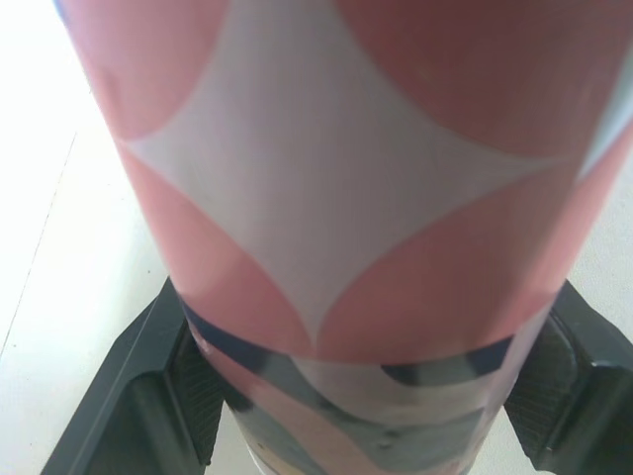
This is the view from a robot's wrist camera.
| lens-to-spot at pixel (238, 41) distance | 1.5 inches |
| depth offset the spot at pixel (12, 354) relative to the spot at pixel (347, 17) | 3.8 inches |
| est. distance the spot at pixel (0, 357) to the spot at pixel (64, 179) | 2.7 inches |
